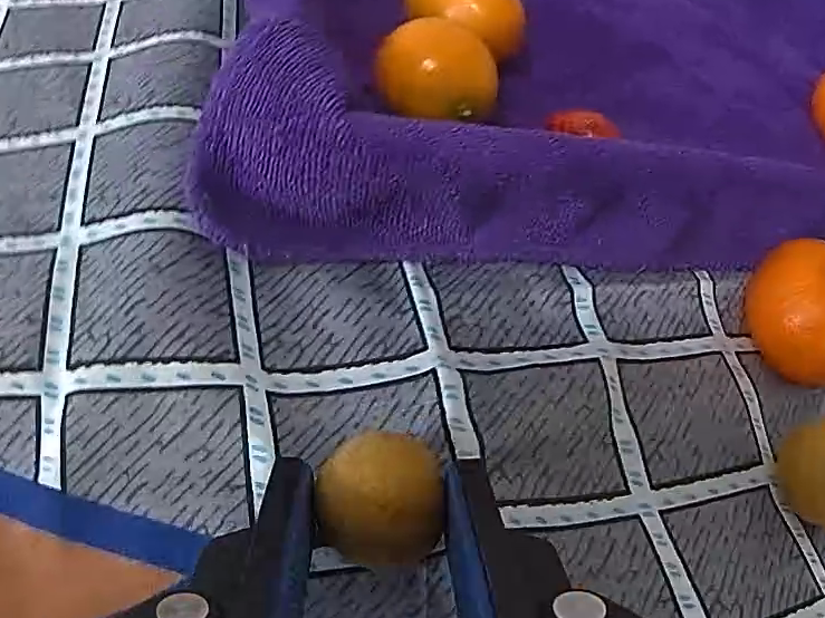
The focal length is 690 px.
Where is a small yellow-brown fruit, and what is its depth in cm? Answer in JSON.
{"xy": [381, 496], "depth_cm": 10.8}
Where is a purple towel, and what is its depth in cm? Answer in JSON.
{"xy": [613, 34], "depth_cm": 24.9}
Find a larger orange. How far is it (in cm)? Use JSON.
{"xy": [811, 312], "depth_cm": 14.7}
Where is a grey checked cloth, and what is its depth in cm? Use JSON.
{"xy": [122, 335], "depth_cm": 13.3}
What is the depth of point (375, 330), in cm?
14.9
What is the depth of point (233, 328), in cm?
14.2
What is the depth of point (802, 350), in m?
0.149
